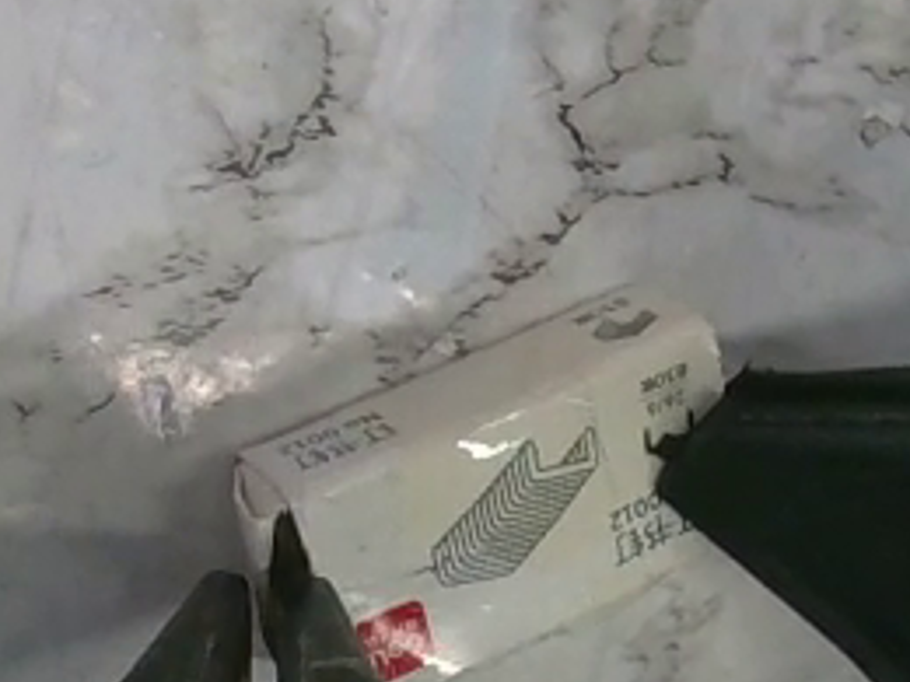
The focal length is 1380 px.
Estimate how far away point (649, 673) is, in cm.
19.4
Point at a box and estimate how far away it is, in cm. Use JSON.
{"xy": [474, 505], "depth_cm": 15.2}
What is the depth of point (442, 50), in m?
0.15
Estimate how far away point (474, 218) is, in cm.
15.7
